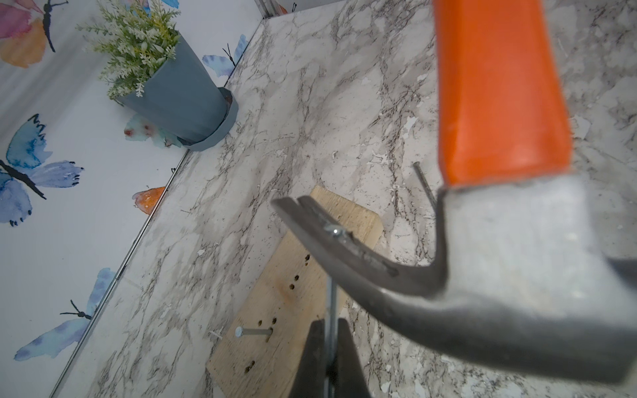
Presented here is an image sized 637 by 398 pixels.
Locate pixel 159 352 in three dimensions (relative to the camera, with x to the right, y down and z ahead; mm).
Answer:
(-208, 179, 285)

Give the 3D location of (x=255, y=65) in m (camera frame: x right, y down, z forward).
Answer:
(-0.140, -0.269, 0.470)

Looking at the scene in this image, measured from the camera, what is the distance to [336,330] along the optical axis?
0.083 m

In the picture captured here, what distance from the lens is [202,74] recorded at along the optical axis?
14.24 inches

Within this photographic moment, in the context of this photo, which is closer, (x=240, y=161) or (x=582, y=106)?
(x=582, y=106)

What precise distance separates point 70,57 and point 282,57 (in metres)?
0.317

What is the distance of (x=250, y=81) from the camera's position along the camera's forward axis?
17.95 inches

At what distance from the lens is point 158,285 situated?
329 millimetres

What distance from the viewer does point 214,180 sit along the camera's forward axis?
37.6 cm

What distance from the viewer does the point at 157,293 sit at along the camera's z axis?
323mm

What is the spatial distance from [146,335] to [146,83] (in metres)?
0.318

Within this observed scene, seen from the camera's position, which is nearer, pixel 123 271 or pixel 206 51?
pixel 123 271

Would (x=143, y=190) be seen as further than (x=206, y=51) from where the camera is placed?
No

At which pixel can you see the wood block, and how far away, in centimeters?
(286, 303), 21.4 centimeters

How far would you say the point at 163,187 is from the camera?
0.446 metres

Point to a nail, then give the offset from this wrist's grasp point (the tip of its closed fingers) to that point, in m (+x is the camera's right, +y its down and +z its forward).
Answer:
[331,303], offset (0.004, -0.014, -0.010)

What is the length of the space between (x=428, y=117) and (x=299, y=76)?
242mm

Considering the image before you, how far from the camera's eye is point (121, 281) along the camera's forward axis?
0.358m

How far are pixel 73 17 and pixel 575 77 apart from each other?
2.094ft
